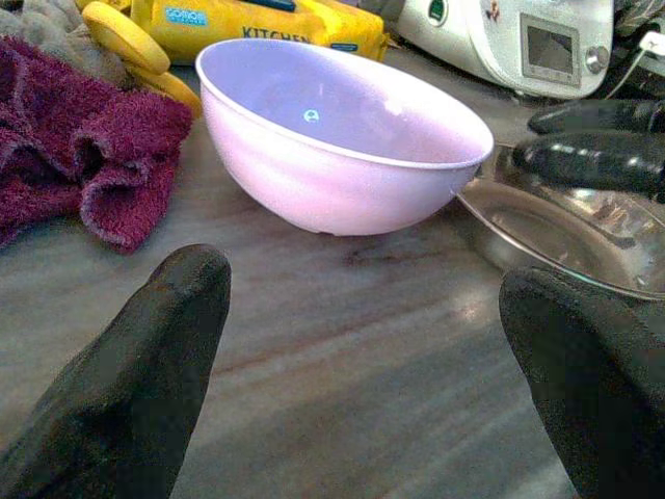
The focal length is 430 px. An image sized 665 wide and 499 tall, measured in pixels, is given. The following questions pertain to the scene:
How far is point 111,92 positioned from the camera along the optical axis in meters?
0.194

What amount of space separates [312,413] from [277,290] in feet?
0.176

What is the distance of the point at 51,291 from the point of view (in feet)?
0.473

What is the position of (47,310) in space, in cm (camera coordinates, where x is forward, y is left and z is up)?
(13.8, 9.5, -2.1)

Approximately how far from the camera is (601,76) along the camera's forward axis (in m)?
0.594

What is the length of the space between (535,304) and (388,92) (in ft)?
0.655

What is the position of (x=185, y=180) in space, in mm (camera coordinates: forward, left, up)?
(213, 76, 34)

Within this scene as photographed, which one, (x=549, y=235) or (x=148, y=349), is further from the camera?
(x=549, y=235)

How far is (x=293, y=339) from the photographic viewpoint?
0.509 ft

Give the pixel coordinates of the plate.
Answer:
(552, 225)

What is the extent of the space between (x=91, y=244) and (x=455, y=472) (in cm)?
15.4

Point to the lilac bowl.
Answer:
(333, 156)

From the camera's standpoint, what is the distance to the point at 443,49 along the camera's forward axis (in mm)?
588

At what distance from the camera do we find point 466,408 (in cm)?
15.2

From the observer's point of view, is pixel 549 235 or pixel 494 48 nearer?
pixel 549 235

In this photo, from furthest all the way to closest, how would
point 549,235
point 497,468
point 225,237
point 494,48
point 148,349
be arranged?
point 494,48 > point 549,235 > point 225,237 > point 497,468 > point 148,349

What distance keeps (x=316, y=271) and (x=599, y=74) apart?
2.004 ft

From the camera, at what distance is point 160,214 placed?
180 millimetres

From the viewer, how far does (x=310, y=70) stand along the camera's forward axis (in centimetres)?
24.5
